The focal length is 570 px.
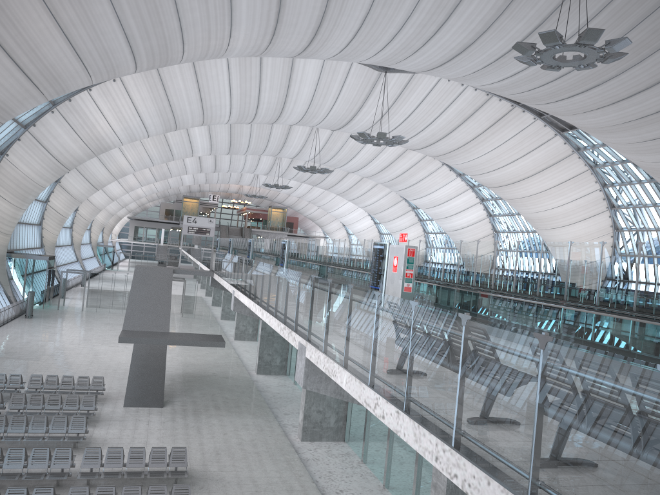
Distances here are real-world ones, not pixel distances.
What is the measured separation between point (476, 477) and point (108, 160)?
5709 centimetres

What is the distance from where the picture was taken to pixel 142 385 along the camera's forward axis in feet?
74.3

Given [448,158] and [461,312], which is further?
[448,158]

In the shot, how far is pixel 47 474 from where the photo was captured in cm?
1407

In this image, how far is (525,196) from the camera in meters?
50.6

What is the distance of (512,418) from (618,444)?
0.92m

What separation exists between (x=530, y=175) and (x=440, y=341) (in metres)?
46.5

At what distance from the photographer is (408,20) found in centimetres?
2558

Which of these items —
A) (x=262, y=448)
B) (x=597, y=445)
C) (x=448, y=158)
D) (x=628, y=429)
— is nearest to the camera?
(x=628, y=429)

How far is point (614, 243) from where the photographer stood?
37.3 feet

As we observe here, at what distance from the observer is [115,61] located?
24.2 meters

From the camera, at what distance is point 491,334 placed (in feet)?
13.5

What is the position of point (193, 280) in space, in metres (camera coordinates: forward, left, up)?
(49.67, 11.90, -2.88)

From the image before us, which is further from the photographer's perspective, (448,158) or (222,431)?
(448,158)

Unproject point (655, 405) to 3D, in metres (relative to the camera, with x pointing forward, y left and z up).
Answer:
(2.73, -1.56, -0.75)

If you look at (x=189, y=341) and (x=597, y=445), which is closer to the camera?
(x=597, y=445)

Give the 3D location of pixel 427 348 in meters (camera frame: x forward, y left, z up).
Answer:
(5.08, -0.86, -0.90)

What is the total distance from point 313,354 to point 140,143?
5142cm

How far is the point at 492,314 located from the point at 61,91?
70.6 ft

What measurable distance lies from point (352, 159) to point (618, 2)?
40.3 metres

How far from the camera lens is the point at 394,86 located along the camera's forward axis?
41.0 meters

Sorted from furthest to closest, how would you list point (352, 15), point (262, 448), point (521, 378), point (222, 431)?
1. point (352, 15)
2. point (222, 431)
3. point (262, 448)
4. point (521, 378)

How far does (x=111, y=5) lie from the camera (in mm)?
20993
